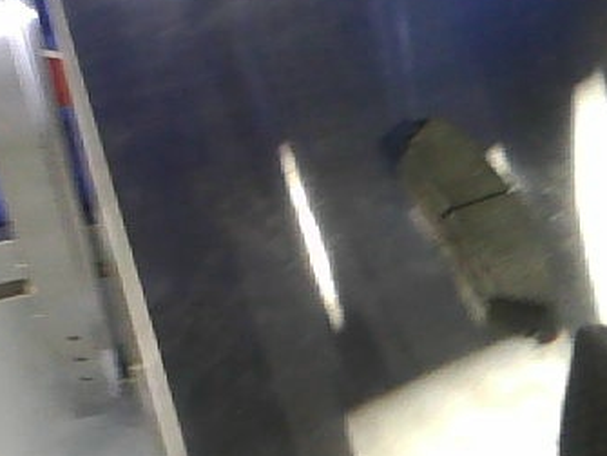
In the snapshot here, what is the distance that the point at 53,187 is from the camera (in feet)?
2.493

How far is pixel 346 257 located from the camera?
1.227 feet

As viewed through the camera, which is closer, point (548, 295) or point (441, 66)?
point (548, 295)

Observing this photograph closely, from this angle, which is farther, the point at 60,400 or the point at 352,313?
the point at 60,400

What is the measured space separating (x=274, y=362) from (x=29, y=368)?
3.165 ft

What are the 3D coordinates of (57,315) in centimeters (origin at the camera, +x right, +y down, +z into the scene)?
(-26.5, 9.4, 95.7)

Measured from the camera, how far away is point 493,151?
1.354 feet

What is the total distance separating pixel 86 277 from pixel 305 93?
0.528 m

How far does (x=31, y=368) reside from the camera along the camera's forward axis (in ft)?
4.026

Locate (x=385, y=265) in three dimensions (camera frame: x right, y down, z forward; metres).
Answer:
(0.033, 0.015, 0.373)

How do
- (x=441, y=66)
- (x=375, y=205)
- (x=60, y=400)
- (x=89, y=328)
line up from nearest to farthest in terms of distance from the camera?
(x=375, y=205), (x=441, y=66), (x=89, y=328), (x=60, y=400)

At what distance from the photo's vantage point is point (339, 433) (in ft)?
1.083

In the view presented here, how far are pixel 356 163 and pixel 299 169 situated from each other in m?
0.026

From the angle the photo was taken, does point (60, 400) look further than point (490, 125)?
Yes

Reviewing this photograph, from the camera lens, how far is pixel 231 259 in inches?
14.60

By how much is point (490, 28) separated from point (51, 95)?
1.196ft

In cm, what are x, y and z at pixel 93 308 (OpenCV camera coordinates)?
(-22.5, 8.6, 95.1)

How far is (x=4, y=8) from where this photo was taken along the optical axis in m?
0.599

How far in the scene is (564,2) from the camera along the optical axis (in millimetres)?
478

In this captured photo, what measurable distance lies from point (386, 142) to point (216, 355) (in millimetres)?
133

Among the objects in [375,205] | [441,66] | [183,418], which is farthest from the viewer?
[441,66]

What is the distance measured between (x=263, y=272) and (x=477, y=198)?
96 millimetres

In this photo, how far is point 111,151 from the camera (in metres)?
0.403
